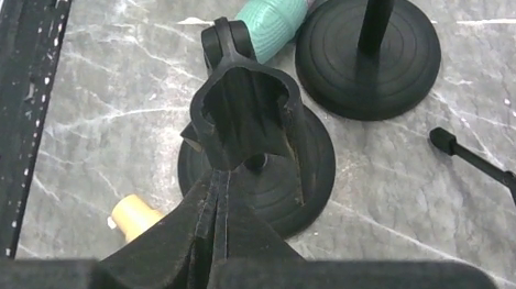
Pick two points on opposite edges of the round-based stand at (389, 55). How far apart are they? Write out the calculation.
Actual span: about 10.8 cm
Opposite edges: (296, 55), (440, 55)
Apparent span = 440 - 296 = 144 px
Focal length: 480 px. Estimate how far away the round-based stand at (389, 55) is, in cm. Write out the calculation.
Distance from the camera = focal length * actual span / apparent span = 480 * 10.8 / 144 = 36.0 cm
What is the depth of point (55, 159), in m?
0.379
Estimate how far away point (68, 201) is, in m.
0.365
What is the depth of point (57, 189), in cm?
37.0
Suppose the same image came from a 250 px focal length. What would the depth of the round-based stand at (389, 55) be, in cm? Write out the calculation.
Distance from the camera = focal length * actual span / apparent span = 250 * 10.8 / 144 = 18.8 cm
